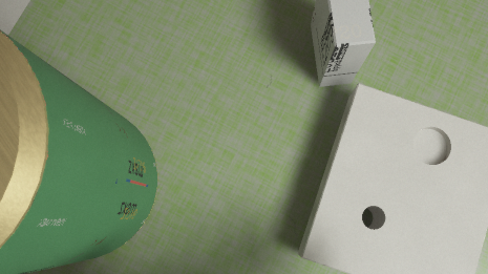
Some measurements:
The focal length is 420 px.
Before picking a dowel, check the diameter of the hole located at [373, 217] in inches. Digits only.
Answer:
0.4
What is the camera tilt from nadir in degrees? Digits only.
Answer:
12
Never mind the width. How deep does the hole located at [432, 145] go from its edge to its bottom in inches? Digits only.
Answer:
0.2
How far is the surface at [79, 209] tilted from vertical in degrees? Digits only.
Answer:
0
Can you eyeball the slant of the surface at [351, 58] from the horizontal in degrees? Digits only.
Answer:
90
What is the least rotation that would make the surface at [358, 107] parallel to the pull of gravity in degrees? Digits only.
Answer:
89
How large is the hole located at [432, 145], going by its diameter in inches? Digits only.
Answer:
0.7
